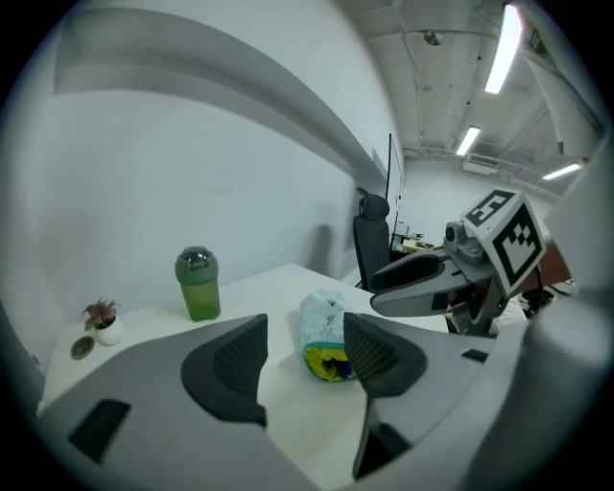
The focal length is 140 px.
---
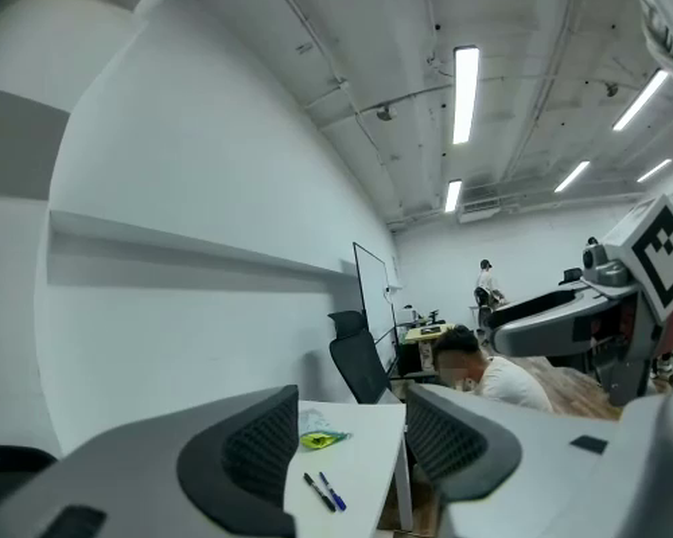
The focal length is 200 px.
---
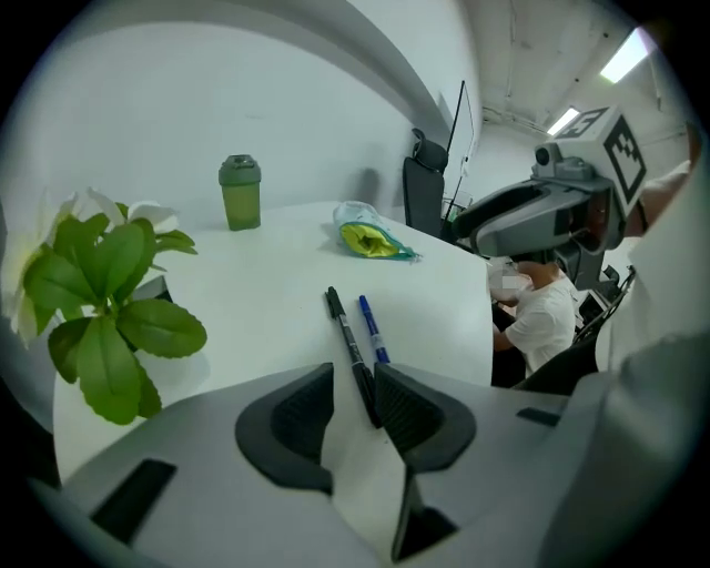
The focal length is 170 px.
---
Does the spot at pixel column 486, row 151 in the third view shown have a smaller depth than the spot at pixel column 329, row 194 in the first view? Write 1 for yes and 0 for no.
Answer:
0
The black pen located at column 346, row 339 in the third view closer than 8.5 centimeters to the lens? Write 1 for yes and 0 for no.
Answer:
0
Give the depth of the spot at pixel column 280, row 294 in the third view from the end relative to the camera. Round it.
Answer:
40 centimeters
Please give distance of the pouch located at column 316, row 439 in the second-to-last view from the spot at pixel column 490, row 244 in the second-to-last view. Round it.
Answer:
536 centimeters
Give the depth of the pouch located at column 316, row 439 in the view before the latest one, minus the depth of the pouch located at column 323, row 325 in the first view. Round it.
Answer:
27 centimeters
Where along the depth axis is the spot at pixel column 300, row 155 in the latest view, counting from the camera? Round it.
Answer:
52 centimeters
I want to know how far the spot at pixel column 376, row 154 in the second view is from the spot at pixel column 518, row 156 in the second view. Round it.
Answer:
273 centimeters
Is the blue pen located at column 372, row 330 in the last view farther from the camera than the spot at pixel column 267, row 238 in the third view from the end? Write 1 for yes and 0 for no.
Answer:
0
